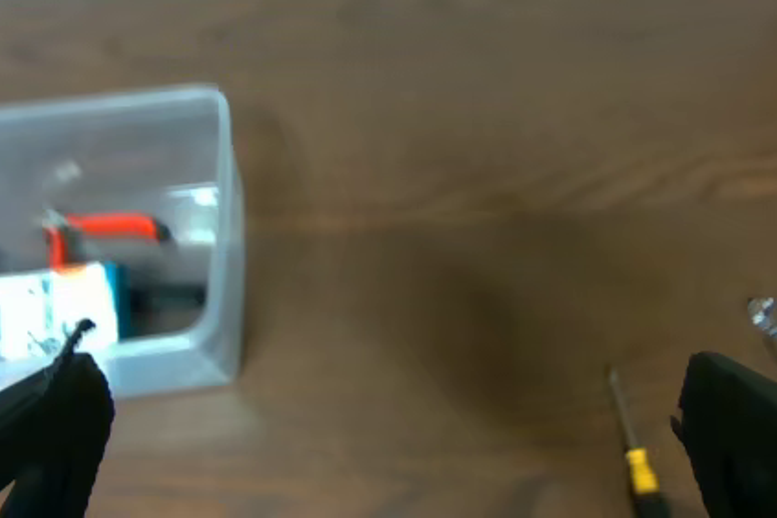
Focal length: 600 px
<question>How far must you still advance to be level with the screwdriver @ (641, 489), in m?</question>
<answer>0.159 meters from the fingertips.</answer>
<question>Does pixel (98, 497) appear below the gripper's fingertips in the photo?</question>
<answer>Yes.</answer>
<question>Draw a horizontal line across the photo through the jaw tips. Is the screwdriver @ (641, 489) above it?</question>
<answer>No.</answer>
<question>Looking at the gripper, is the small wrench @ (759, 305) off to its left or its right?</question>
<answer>Right, I think.</answer>
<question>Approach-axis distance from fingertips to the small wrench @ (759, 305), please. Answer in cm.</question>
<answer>26.1 centimeters.</answer>
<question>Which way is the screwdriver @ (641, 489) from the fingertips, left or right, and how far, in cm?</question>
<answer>Roughly 14.0 centimeters right.</answer>
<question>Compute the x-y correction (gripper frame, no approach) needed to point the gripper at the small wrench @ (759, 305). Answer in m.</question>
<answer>Shift 0.249 meters right and 0.170 meters down.</answer>
